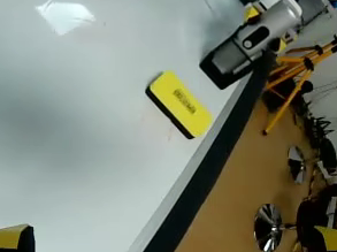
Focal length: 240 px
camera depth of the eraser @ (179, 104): 37 cm
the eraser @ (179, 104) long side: 11 cm
